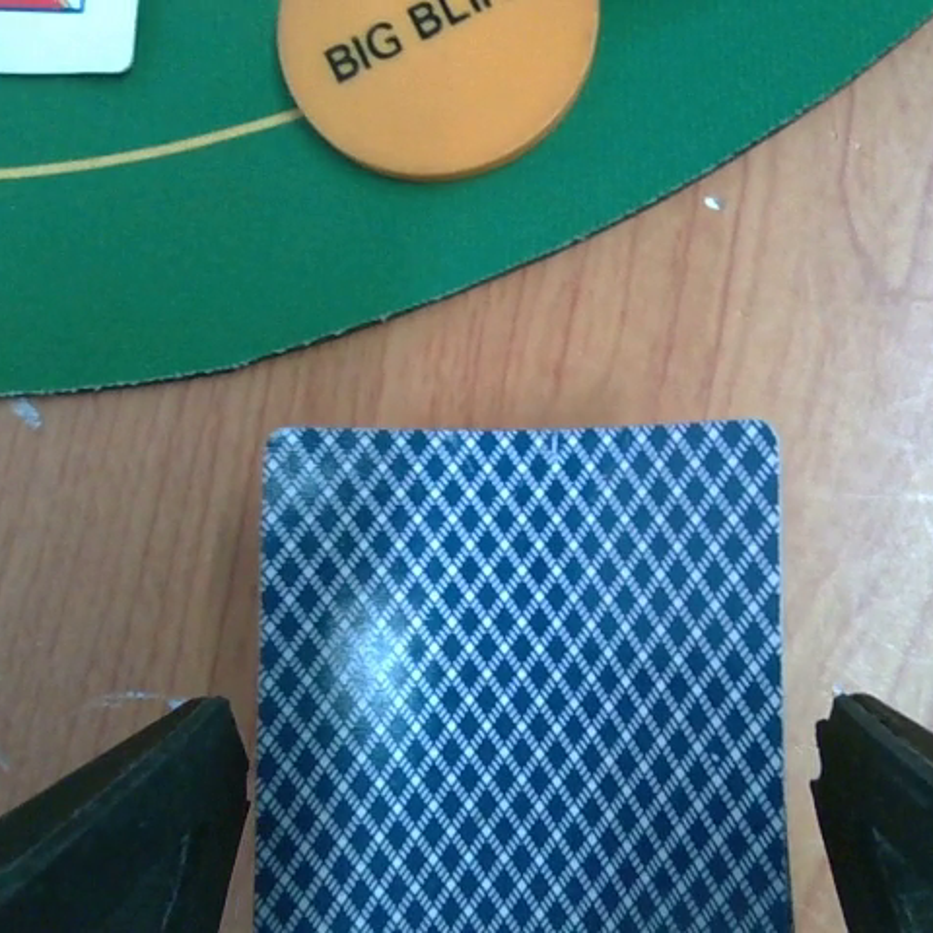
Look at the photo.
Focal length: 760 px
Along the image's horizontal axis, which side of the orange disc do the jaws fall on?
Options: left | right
right
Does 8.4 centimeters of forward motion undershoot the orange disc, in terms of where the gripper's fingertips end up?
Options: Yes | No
No
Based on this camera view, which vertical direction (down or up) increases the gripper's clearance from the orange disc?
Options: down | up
down
